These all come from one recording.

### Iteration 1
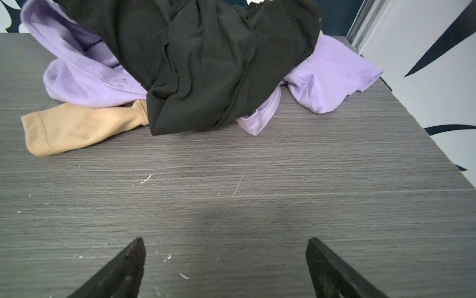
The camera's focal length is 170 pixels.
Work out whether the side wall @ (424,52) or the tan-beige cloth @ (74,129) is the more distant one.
The side wall.

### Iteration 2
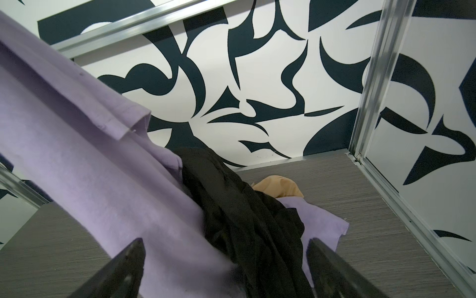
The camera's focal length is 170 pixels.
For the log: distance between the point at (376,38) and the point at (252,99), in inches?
11.4 inches.
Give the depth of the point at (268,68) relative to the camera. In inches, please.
16.0 inches.

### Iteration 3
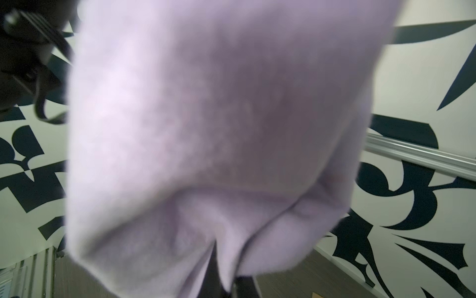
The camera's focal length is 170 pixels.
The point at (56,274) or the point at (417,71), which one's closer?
The point at (417,71).

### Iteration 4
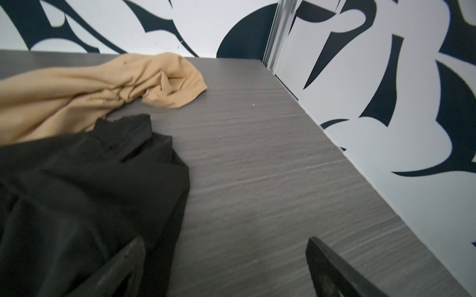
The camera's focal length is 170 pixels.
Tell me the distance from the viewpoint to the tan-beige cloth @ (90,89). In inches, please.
7.7 inches.
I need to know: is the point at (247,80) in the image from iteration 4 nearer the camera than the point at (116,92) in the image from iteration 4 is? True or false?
False.
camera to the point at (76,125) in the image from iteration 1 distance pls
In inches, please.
7.4 inches.
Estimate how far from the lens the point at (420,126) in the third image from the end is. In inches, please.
13.0 inches.
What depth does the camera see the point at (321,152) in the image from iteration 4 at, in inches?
9.6 inches.
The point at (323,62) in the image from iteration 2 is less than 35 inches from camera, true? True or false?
True.
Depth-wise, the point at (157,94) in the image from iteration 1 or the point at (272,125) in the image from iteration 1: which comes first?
The point at (157,94) in the image from iteration 1.
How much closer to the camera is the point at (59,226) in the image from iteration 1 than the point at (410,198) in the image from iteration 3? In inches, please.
10.2 inches.
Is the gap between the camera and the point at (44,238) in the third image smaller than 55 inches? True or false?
True.
